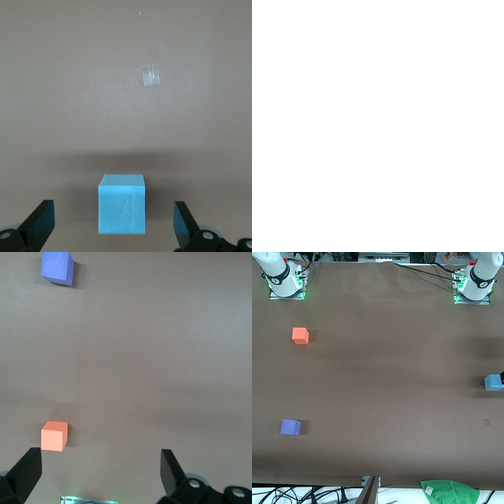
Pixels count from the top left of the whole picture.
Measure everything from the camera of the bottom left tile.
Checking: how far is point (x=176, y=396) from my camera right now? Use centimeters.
60.4 cm

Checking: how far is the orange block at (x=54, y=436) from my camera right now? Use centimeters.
55.4 cm

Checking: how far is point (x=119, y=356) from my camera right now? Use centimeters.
57.1 cm

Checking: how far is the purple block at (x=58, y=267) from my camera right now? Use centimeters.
45.7 cm

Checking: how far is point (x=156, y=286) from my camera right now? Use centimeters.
53.5 cm

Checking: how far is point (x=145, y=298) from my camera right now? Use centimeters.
54.0 cm

